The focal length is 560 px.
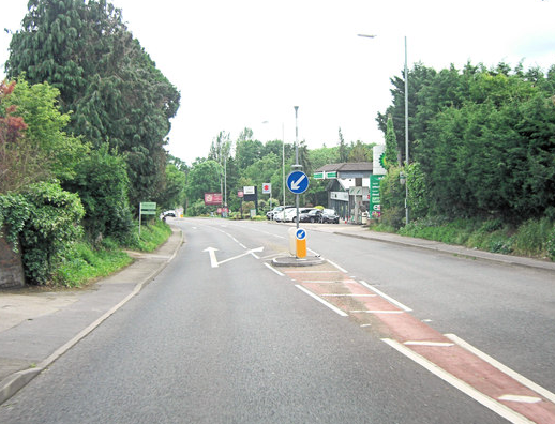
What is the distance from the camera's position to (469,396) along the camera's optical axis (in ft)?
16.3

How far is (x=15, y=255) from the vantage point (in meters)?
11.7

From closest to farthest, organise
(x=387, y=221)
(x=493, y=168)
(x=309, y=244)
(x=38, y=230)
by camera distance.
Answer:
(x=38, y=230), (x=493, y=168), (x=309, y=244), (x=387, y=221)

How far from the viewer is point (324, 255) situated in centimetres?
2141

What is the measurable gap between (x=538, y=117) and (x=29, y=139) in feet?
50.5

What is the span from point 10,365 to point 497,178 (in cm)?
1798

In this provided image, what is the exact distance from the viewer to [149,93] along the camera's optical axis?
27.0 meters

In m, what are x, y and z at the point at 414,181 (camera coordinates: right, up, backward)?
(7.67, 1.71, -31.29)

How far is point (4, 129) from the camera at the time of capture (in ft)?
44.2

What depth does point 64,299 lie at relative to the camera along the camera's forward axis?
36.7 feet

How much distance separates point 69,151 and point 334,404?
1414cm

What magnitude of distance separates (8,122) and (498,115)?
51.4ft

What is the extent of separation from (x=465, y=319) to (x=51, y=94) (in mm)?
14559

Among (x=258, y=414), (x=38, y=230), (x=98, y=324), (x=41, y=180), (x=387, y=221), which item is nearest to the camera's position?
(x=258, y=414)

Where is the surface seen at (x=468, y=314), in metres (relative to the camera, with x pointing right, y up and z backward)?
(3.11, -1.66, -9.04)

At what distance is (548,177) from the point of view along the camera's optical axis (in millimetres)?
16722

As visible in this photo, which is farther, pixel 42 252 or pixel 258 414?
pixel 42 252

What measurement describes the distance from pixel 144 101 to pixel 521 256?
696 inches

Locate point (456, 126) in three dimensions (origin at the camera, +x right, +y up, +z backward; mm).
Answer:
(7880, 3737, -24451)

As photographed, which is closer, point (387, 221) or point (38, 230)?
point (38, 230)

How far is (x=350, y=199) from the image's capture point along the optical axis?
58.5m

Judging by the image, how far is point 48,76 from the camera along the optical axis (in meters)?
21.9

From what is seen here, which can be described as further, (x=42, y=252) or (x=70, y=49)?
(x=70, y=49)
